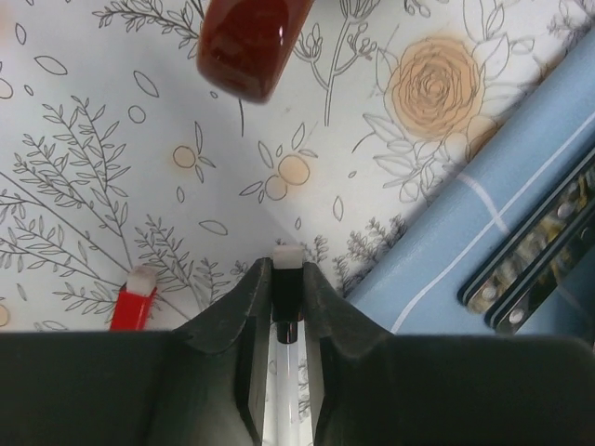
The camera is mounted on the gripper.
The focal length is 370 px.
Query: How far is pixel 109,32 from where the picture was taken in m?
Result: 0.126 meters or so.
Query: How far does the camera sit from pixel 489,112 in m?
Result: The depth is 0.150 meters.
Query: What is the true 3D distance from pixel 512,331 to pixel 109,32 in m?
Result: Just about 0.204 meters.
